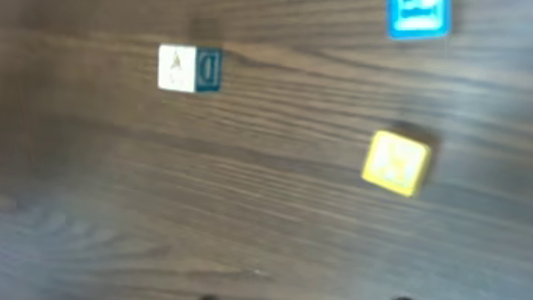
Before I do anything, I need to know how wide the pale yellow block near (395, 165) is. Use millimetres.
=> 32 millimetres
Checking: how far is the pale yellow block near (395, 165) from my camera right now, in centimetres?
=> 26.9 centimetres
